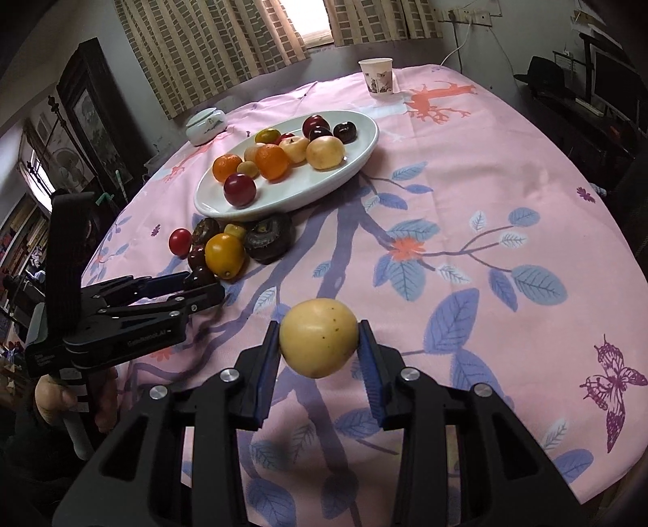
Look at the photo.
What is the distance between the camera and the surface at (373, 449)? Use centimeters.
Somewhere near 8.9 cm.
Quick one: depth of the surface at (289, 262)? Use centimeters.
Around 21.2 cm.
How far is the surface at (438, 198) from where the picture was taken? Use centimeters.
20.2 cm.
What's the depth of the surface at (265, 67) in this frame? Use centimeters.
That's 87.6 cm.
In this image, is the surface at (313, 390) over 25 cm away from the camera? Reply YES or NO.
NO
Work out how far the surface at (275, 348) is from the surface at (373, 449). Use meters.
Approximately 0.066 m.
